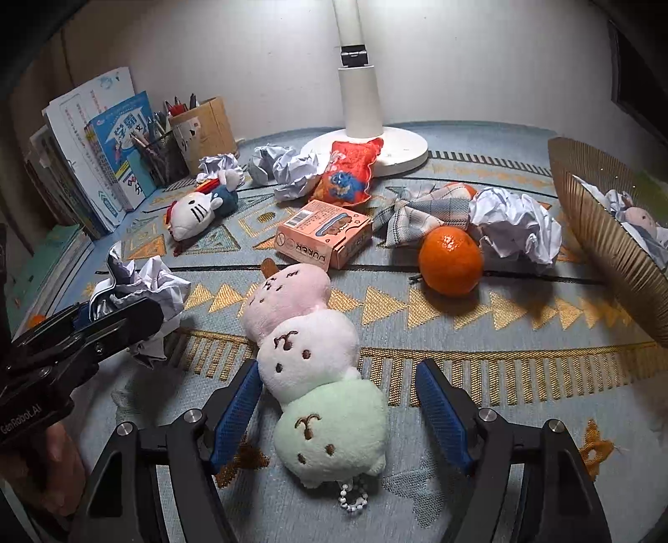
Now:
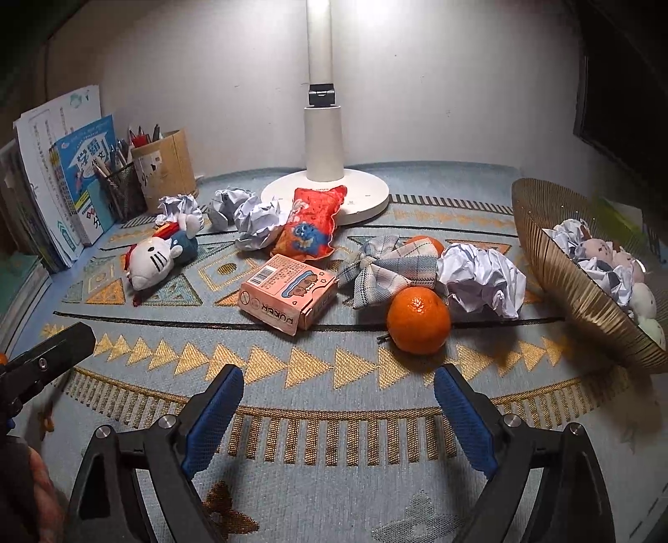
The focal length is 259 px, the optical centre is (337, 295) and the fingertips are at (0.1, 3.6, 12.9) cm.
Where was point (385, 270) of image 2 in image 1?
[418, 211]
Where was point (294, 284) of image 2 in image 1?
[328, 224]
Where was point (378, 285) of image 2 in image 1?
[411, 225]
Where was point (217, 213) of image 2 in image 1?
[257, 167]
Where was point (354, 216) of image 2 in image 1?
[392, 167]
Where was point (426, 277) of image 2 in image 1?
[458, 219]
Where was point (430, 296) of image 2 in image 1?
[461, 235]
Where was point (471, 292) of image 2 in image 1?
[505, 236]
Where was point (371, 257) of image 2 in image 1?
[406, 200]
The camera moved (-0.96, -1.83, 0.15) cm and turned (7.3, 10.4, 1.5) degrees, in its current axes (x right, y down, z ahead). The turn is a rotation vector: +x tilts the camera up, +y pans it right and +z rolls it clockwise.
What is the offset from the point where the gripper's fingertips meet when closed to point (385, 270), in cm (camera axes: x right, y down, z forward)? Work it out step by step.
In image 1: (418, 211)
Lens distortion: too large to triangulate
Estimated depth ≈ 16.7 cm
Right of the camera = (x - centre x) · depth / focal length = (385 - 337) · 16.7 / 259 = 3.1 cm
Down from the camera = (y - centre y) · depth / focal length = (270 - 295) · 16.7 / 259 = -1.6 cm
From the fingertips = (right, down, depth) - fingertips = (3.1, -1.6, 16.7) - (0.1, 3.6, 12.9) = (3.0, -5.2, 3.8) cm
If I closed now, would that point be between the fingertips? no
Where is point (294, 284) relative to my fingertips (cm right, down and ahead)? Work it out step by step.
In image 1: (328, 224)
Lens distortion: small
With the camera's turn undone = (328, 224) rotated by (-7.3, -10.4, -1.5) degrees = (279, 258)
Shift in y = 258 - 284 = -26 px
Pixels from centre = 258 - 295 = -37 px
Depth = (focal length · move down - pixels from centre · move ahead) / shift = (259 · (-1.83) - (-37) · 0.15) / (-26) = (-473.97 - (-5.55)) / (-26) = -468.42 / (-26) = 18.0 cm
Right of the camera = (x - centre x) · depth / focal length = (294 - 337) · 18.0 / 259 = -3.0 cm
Down from the camera = (y - centre y) · depth / focal length = (284 - 295) · 18.0 / 259 = -0.8 cm
From the fingertips = (right, down, depth) - fingertips = (-3.0, -0.8, 18.0) - (0.1, 3.6, 12.9) = (-3.1, -4.4, 5.1) cm
If I closed now, would that point be between the fingertips? no
